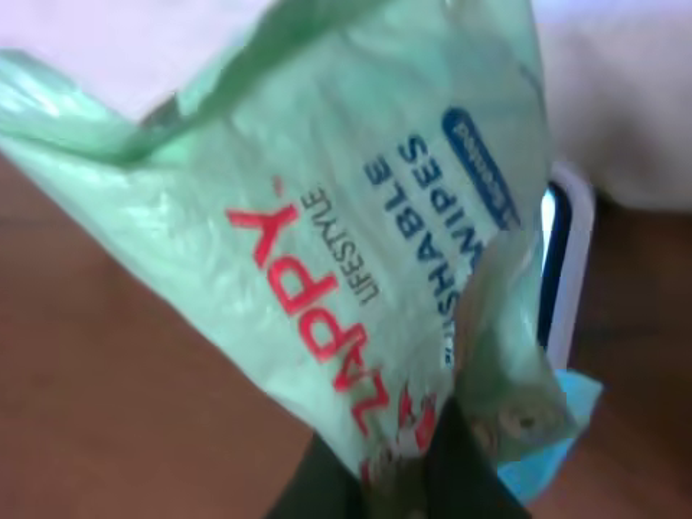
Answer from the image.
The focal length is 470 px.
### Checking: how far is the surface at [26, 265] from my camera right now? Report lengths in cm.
39.1 centimeters

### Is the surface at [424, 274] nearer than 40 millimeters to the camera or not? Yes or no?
No

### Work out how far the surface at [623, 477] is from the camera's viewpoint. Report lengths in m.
0.194 meters

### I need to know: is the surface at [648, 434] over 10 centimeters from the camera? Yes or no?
Yes

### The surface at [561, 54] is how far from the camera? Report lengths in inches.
6.8 inches

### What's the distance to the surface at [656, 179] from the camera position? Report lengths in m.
0.210 meters

